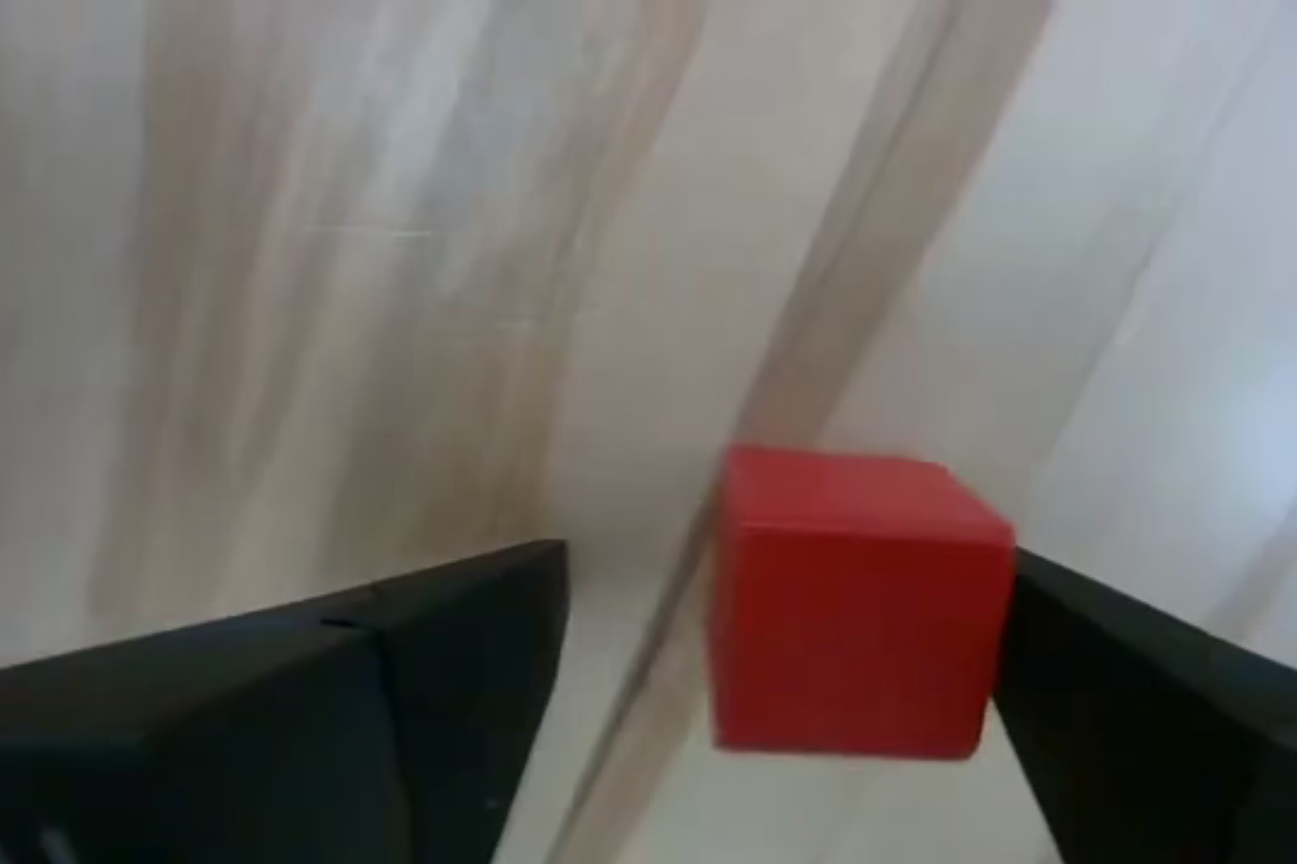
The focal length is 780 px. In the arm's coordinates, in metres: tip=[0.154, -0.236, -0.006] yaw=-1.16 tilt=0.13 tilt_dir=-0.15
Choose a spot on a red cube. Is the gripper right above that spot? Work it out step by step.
Red cube: pixel (857, 631)
Going straight down, the gripper lands at: (768, 576)
Gap right in the picture ≈ 0.007 m
Gap up in the picture ≈ 0.001 m
Picture right, in the arm's axes = (cos(yaw), sin(yaw)) = (cos(-1.16), sin(-1.16)) = (0.399, -0.917)
Picture up, in the arm's axes = (-sin(yaw), cos(yaw)) = (0.917, 0.399)
Move = gap right · picture right + gap up · picture up = 0.007 · (0.399, -0.917) + 0.001 · (0.917, 0.399) = (0.004, -0.006) m
New position = tip + move = (0.154, -0.236) + (0.004, -0.006) = (0.158, -0.242) m
Length of the move = √(0.004² + (-0.006)²) = 0.007 m
Lined up (within 0.02 m)? 0.007 < 0.02, so yes
